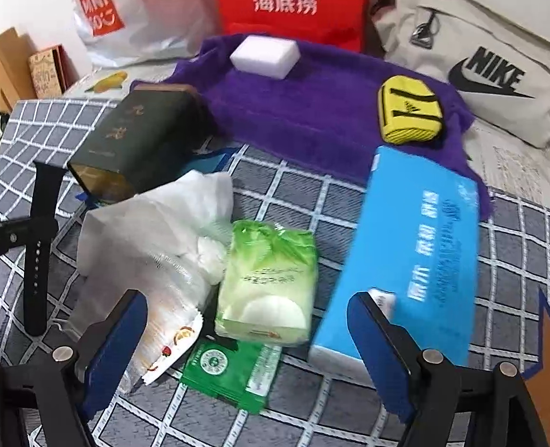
Work out which of the surface at [151, 381] and the surface at [333, 216] is closer to the camera. The surface at [151, 381]
Distance to the surface at [203, 108] exceeds distance to the surface at [376, 315] by how much? Measure in m. 0.171m
Please tell me whether the surface at [448, 309] or the surface at [342, 117] is farther from the camera. The surface at [342, 117]
how far away is the surface at [128, 303] from the camera in this shot
Measure in m. 0.092m
